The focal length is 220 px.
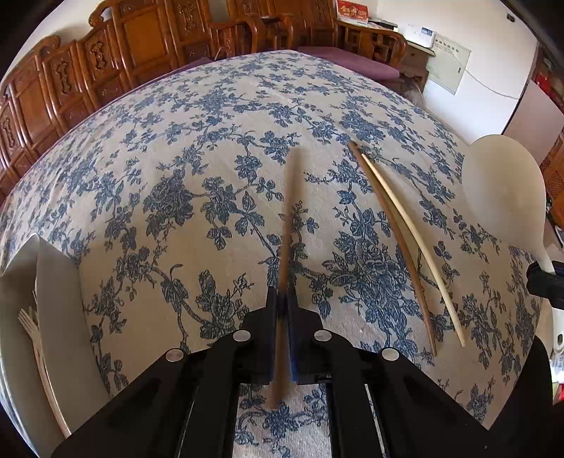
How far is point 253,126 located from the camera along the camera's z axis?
0.723ft

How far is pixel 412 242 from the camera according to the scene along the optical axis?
0.150 m

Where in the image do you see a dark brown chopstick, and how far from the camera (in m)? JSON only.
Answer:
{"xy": [400, 239], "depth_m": 0.149}

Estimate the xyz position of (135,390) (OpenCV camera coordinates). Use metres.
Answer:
(-0.047, 0.048, 0.044)

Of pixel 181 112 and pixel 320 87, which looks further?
pixel 320 87

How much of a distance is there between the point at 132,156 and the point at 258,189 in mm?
177

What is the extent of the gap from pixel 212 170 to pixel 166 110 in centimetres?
19.8

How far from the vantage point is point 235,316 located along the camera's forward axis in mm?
124

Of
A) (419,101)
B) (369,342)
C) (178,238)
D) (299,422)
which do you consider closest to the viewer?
(299,422)

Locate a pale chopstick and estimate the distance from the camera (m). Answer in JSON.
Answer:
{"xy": [424, 251], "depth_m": 0.143}

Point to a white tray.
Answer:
[53,317]

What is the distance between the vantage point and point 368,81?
0.328 metres

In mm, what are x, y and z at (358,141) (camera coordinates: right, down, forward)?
(84, -108, 210)

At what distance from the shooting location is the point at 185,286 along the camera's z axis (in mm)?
132

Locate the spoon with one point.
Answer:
(504, 190)

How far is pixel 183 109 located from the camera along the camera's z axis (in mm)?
256

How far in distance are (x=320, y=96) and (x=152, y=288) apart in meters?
0.318

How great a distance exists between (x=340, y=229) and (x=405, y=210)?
6.8cm

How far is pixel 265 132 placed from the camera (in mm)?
213

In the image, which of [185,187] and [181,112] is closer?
[185,187]

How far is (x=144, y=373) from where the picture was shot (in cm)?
5.3
